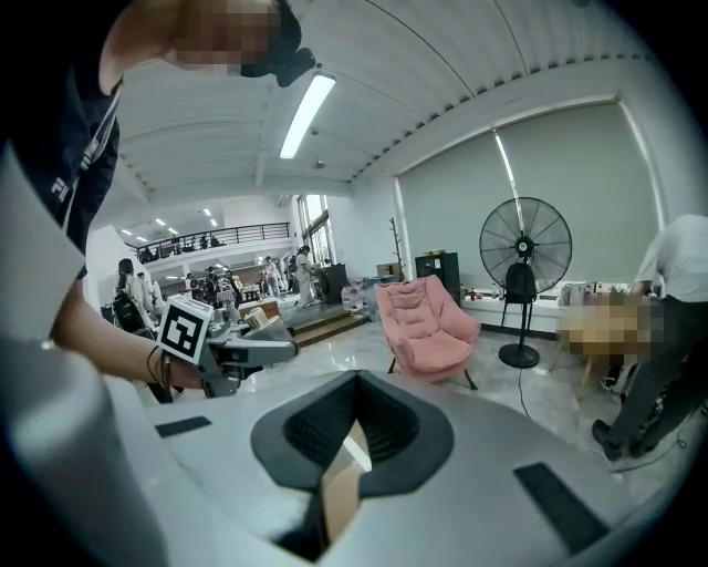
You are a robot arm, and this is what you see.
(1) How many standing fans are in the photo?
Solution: Just one.
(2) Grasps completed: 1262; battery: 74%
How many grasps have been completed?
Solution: 1262 grasps have been completed.
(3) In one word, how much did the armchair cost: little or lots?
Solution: Unknown.
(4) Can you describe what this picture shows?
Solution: It is a wide-angle view past a dark gripper into a bright indoor room, with a padded armchair, a standing fan, a person leaning in at the left with a second gripper device, and other people around the room.
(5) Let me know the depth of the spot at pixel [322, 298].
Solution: That's 4.37 m.
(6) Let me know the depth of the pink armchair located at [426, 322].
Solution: It's about 1.40 m away.
